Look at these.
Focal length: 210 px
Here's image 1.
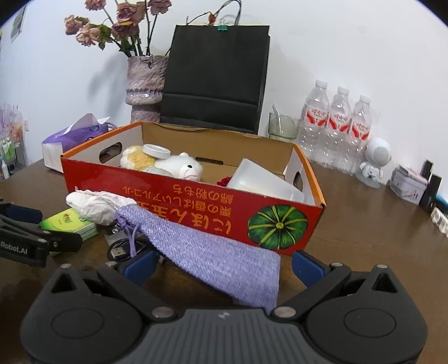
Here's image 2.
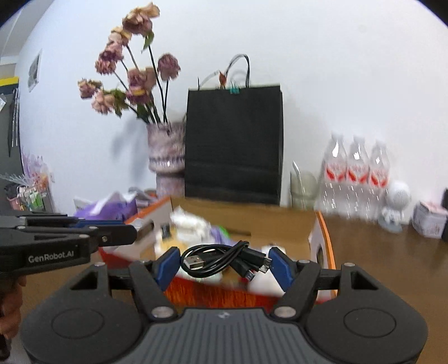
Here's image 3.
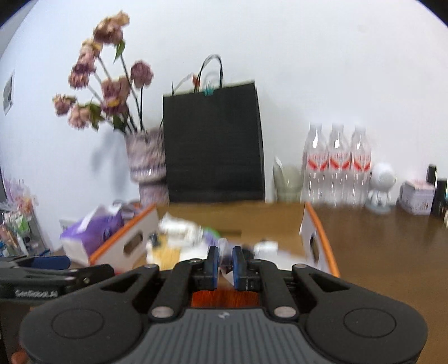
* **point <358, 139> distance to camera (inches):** 17.5
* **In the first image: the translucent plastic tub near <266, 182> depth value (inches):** 8.6
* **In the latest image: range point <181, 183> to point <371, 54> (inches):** 26.2
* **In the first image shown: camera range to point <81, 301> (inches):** 2.0
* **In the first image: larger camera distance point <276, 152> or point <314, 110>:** point <314, 110>
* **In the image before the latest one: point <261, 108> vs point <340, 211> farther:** point <340, 211>
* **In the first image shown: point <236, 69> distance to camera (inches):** 15.8
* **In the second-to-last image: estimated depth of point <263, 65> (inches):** 18.9
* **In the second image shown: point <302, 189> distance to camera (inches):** 20.7
